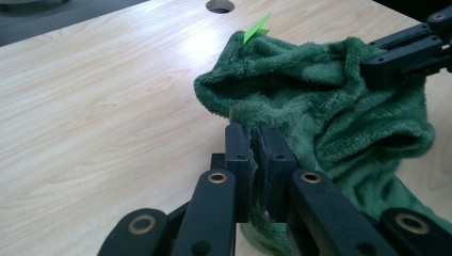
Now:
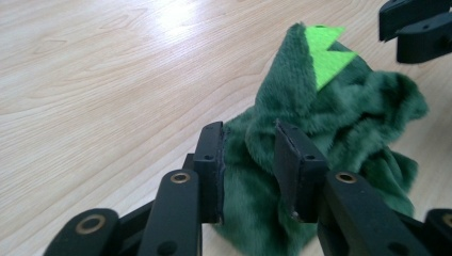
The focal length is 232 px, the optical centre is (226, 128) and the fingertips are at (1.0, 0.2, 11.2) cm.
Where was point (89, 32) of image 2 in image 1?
[136, 95]
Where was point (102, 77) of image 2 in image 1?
[148, 142]
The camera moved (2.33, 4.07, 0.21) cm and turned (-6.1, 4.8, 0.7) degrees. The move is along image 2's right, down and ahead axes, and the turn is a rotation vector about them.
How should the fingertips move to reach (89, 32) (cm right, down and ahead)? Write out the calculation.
Match in image 1: (136, 95)
Lens distortion: small
With the camera's turn undone = (136, 95) rotated by (6.1, -4.8, -0.7) degrees = (110, 69)
Shift in y = 69 − 32 = 37 px
Pixels from centre = 69 − 128 = -59 px
Depth = (focal length × move down − pixels from centre × move ahead) / shift = (232 × 4.07 − (-59) × 0.21) / 37 = (944.24 − (-12.39)) / 37 = 956.63 / 37 = 25.9 cm
Right of the camera ≈ -15.5 cm
Down from the camera ≈ -10.8 cm
Offset = (right, down, depth) − fingertips = (-15.5, -10.8, 25.9) − (1.0, 0.2, 11.2) = (-16.5, -11.0, 14.7) cm
Between the fingers? no
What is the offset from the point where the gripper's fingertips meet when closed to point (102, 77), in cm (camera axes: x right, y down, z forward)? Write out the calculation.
Match in image 1: (148, 142)
Lens distortion: small
With the camera's turn undone = (148, 142) rotated by (6.1, -4.8, -0.7) degrees = (126, 118)
Shift in y = 118 − 77 = 41 px
Pixels from centre = 118 − 128 = -10 px
Depth = (focal length × move down − pixels from centre × move ahead) / shift = (232 × 4.07 − (-10) × 0.21) / 41 = (944.24 − (-2.1)) / 41 = 946.34 / 41 = 23.1 cm
Right of the camera = (x − centre x) × depth / focal length = (102 − 226) × 23.1 / 232 = -12.3 cm
Down from the camera = (y − centre y) × depth / focal length = (77 − 128) × 23.1 / 232 = -5.1 cm
Offset = (right, down, depth) − fingertips = (-12.3, -5.1, 23.1) − (1.0, 0.2, 11.2) = (-13.3, -5.3, 11.9) cm
Between the fingers? no
